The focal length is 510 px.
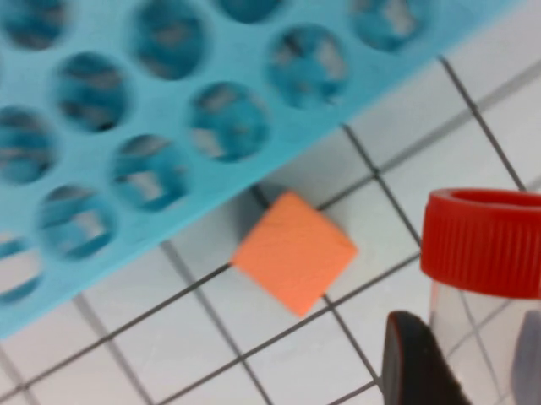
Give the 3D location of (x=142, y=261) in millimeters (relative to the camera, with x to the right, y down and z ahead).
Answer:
(-54, 24, 228)

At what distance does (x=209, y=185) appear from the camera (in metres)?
0.175

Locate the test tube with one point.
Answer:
[478, 337]

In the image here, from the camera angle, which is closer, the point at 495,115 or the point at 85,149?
the point at 85,149

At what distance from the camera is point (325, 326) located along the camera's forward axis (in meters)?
0.229

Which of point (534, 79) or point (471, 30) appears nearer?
point (471, 30)

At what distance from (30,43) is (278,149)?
0.093 m

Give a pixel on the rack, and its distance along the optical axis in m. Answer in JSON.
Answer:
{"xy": [161, 106], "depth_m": 0.172}

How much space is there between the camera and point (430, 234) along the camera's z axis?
101mm

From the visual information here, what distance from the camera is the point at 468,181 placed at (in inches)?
8.58

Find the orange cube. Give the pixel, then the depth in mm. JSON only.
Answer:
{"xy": [295, 252], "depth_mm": 190}

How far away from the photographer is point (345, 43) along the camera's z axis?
16.8 cm

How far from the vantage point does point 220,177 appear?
0.174 m

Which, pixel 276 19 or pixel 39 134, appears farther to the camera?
pixel 39 134

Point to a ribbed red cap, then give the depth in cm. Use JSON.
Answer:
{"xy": [482, 245], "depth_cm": 9.0}

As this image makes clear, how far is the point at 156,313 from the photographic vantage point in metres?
0.231

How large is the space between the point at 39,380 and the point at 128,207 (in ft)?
0.375

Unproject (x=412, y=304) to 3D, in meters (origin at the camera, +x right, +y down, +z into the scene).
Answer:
(0.065, 0.042, 0.226)

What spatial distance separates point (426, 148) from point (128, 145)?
0.122 m

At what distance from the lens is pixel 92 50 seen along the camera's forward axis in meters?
0.170

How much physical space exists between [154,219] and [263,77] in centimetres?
6.1
